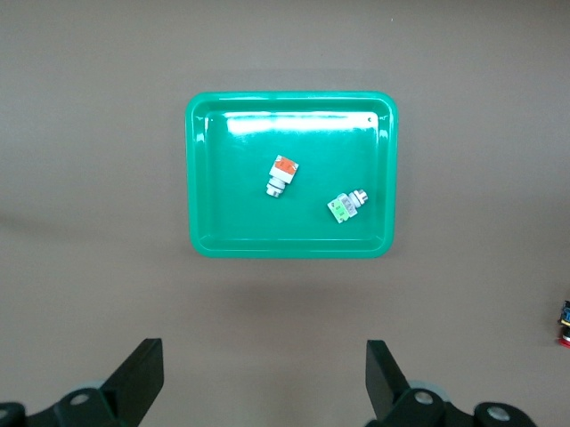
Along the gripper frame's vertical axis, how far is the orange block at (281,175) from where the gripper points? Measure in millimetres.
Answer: In the gripper's own frame, the vertical correction needed to align with the orange block at (281,175) is 94 millimetres up.
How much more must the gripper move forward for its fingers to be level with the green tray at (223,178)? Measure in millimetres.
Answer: Projected onto the approach axis, the distance from the fingertips to the green tray at (223,178) comes to 423 millimetres.
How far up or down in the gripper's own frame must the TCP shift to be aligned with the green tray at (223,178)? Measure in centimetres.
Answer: The up/down move of the end effector in its own frame that lines it up with the green tray at (223,178) is 9.1 centimetres up.
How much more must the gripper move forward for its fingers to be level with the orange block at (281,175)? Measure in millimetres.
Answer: Projected onto the approach axis, the distance from the fingertips to the orange block at (281,175) comes to 387 millimetres.
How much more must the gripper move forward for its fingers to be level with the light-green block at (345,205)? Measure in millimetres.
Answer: Projected onto the approach axis, the distance from the fingertips to the light-green block at (345,205) comes to 391 millimetres.
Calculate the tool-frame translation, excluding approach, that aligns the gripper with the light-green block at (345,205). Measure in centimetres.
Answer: To center the light-green block at (345,205) on the tool axis, the gripper moves 10.1 centimetres to the right and 4.8 centimetres up.
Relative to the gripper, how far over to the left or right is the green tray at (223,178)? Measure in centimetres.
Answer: The side offset from the fingertips to the green tray at (223,178) works out to 9.9 centimetres to the left.
